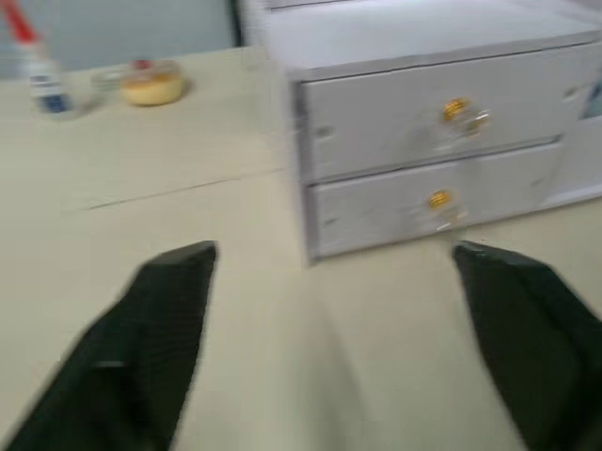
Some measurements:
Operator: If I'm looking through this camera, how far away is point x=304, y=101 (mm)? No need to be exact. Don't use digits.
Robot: one hundred sixty-three millimetres
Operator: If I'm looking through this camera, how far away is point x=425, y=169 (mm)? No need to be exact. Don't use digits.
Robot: one hundred ninety-seven millimetres
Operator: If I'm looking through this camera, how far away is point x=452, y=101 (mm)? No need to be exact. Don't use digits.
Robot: one hundred seventy-six millimetres
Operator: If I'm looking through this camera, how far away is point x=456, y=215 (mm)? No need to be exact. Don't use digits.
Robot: two hundred twenty-three millimetres
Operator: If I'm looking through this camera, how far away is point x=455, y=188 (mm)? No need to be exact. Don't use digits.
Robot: two hundred ten millimetres
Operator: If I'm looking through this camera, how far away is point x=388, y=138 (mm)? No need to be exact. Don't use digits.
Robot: one hundred eighty-one millimetres
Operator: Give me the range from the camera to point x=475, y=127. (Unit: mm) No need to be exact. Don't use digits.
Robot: one hundred eighty-seven millimetres
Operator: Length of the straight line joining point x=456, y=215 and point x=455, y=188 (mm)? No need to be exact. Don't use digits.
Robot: twenty-one millimetres
